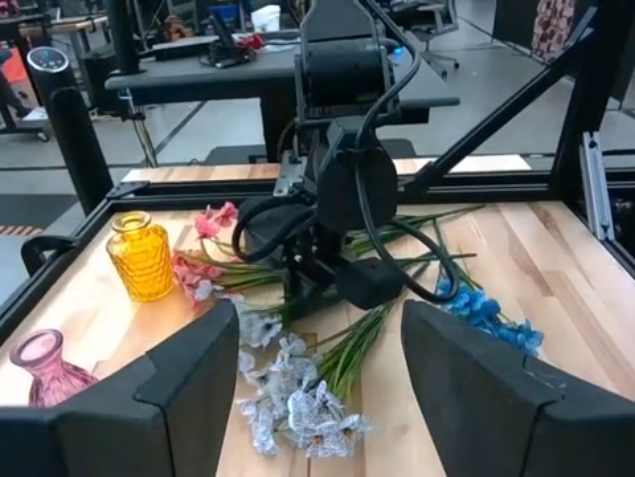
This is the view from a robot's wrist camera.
Pixel (138, 298) appears at a camera distance of 512mm.
The additional distance from the camera to pixel (8, 64), beyond pixel (62, 170), is 593mm.
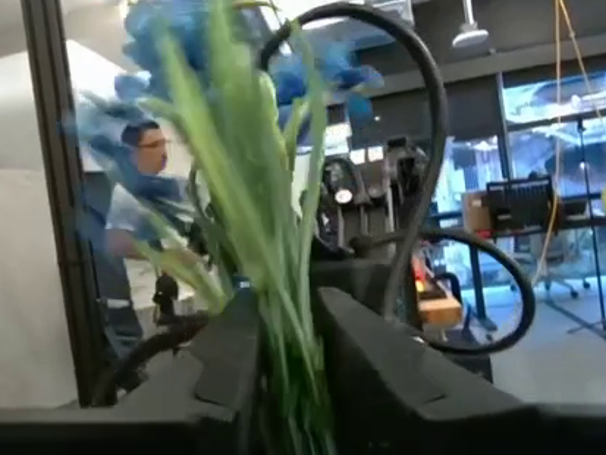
Pixel (586, 118) appears at a camera distance of 4311mm.
The additional distance from the camera to pixel (512, 12), beyond pixel (495, 367), is 1227mm.
